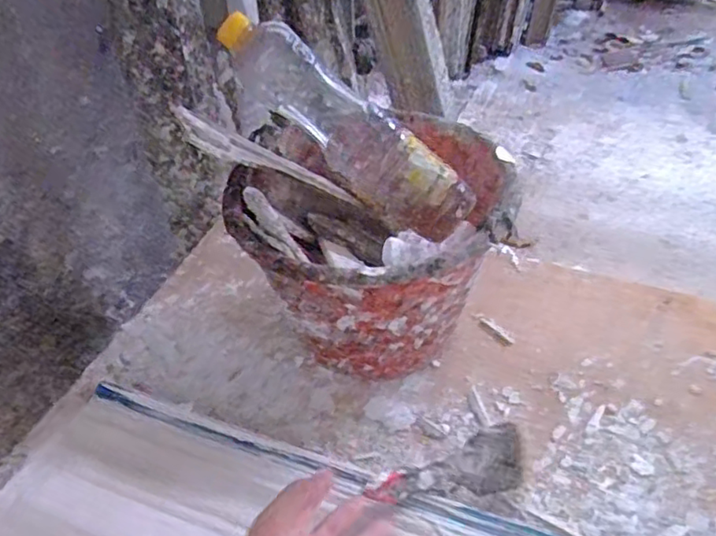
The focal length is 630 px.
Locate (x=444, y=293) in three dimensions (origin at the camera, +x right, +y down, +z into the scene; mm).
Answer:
(82, 24, 594)

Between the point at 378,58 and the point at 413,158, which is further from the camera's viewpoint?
the point at 378,58

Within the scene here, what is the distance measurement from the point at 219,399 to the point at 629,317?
1.575 ft

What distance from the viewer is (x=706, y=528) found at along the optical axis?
56.5cm

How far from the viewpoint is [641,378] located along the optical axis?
2.232ft

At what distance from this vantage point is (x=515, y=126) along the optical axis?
2.55 meters

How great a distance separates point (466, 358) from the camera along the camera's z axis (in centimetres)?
70.8

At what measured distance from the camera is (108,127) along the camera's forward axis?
0.99 meters

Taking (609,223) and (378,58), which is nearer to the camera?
(378,58)

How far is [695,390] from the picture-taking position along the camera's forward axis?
66.8 centimetres

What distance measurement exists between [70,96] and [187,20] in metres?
0.28

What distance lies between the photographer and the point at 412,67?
100.7cm

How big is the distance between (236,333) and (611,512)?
1.434ft

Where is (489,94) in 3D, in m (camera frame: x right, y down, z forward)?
(0.559, -0.739, 2.677)

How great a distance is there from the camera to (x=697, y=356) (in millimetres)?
700

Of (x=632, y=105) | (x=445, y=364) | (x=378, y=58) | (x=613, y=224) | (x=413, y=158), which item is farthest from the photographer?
(x=632, y=105)

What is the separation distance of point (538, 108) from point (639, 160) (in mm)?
481

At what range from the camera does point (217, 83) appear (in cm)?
81.3

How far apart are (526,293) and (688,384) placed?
0.20 meters

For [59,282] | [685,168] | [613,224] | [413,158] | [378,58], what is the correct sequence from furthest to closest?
[685,168]
[613,224]
[378,58]
[59,282]
[413,158]

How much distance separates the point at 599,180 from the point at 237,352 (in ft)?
6.29

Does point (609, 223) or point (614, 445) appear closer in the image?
point (614, 445)

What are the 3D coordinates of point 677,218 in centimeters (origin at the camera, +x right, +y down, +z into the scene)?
(104.7, -16.3, 206.9)
